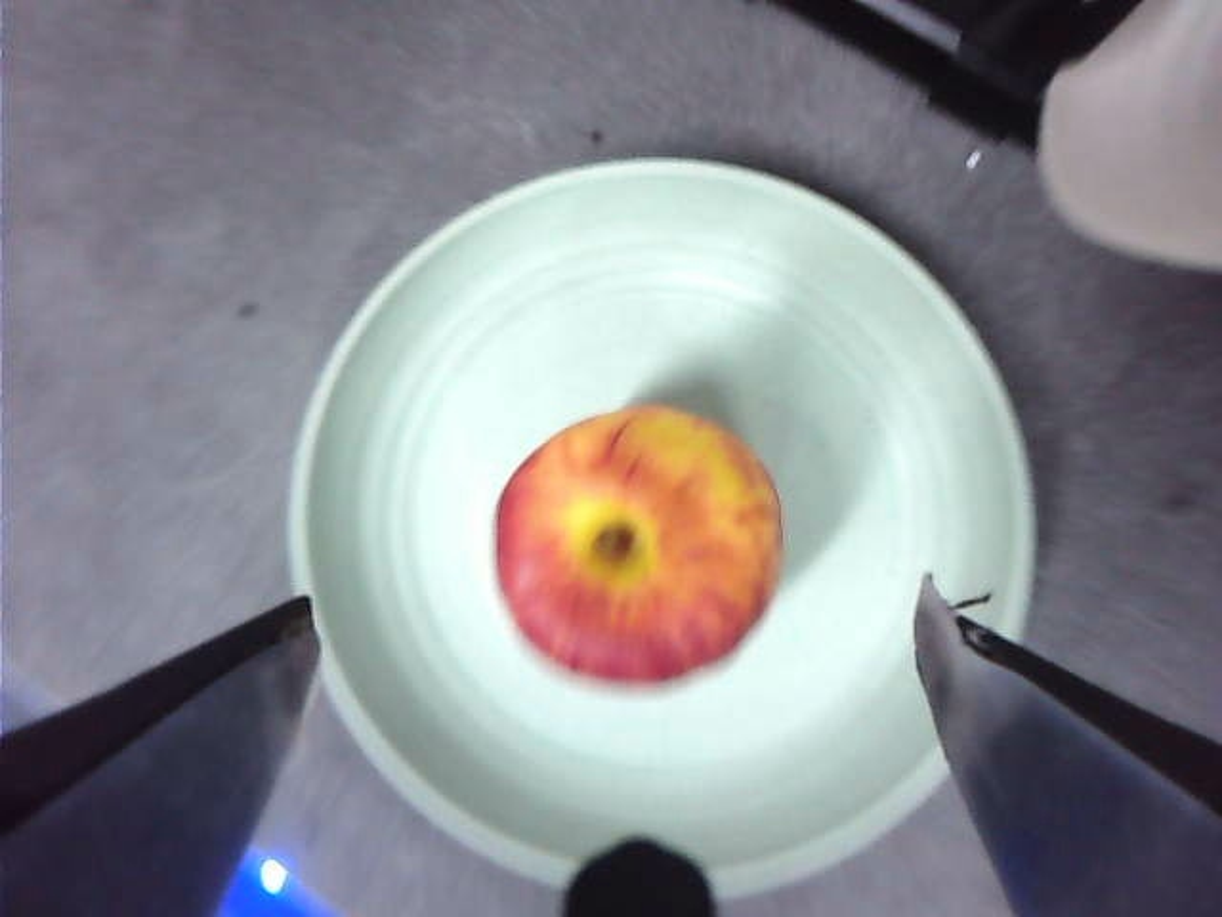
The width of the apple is 6.4 centimetres.
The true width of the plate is 20.0 centimetres.
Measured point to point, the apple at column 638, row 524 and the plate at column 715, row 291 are 9.0 centimetres apart.
